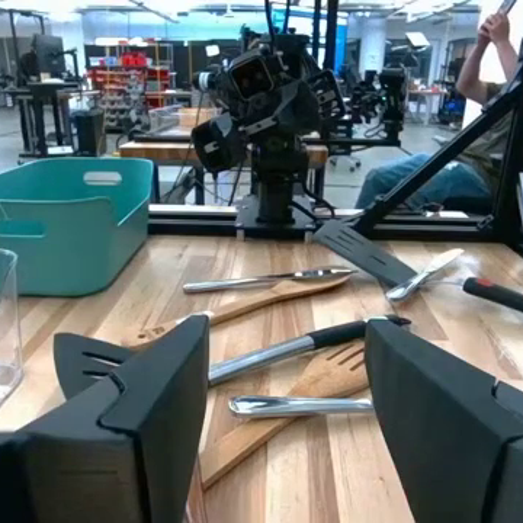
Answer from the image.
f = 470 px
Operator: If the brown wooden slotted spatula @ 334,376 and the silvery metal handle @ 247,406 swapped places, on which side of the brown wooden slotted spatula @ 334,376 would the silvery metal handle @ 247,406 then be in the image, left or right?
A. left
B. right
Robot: B.
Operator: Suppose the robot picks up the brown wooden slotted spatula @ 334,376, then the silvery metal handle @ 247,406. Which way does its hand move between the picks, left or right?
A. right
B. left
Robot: B.
